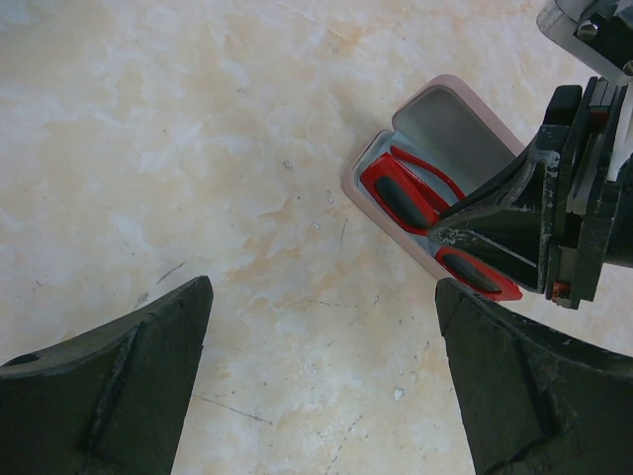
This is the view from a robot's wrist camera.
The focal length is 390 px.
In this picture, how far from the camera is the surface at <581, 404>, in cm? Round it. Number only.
7
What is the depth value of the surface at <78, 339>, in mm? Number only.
89
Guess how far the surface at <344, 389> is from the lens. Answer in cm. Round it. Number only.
25
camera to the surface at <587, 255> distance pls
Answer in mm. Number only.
168
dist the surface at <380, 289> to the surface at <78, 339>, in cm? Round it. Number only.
22
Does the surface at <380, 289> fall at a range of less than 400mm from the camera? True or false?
true
